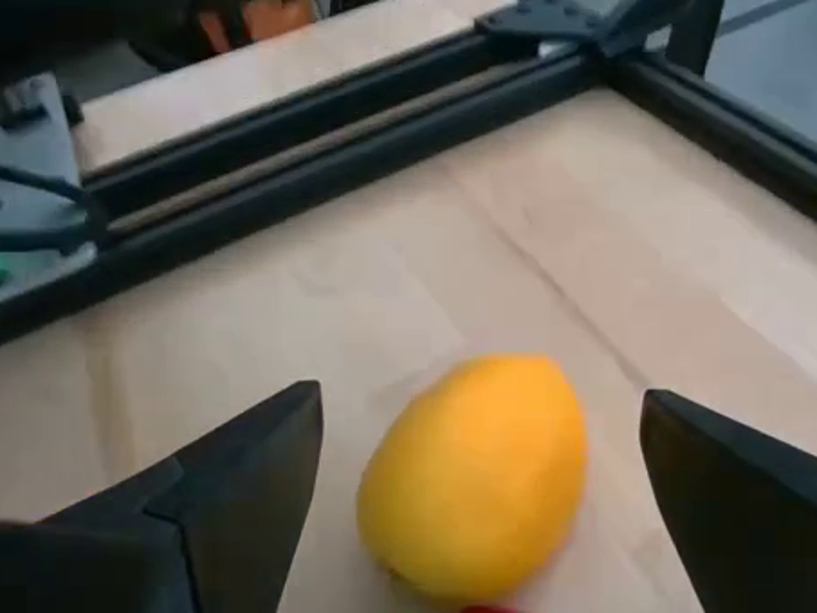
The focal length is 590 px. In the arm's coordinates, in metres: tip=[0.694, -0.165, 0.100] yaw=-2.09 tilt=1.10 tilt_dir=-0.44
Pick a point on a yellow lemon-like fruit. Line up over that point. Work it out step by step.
Yellow lemon-like fruit: at (477, 476)
Where the gripper would land: (507, 508)
Offset right in the image: about -0.006 m
Offset up in the image: about 0.007 m
Image right, in the arm's axes = (cos(yaw), sin(yaw)) = (cos(-2.09), sin(-2.09)) = (-0.496, -0.868)
Image up, in the arm's axes = (-sin(yaw), cos(yaw)) = (0.868, -0.496)
Move = offset right * image right + offset up * image up = -0.006 * (-0.496, -0.868) + 0.007 * (0.868, -0.496) = (0.009, 0.002) m
Target = tip + move = (0.694, -0.165) + (0.009, 0.002) = (0.703, -0.163) m
Distance to move = sqrt(0.009^2 + 0.002^2) = 0.009 m
Lined up before moving (within 0.02 m)? 0.009 < 0.02, so yes
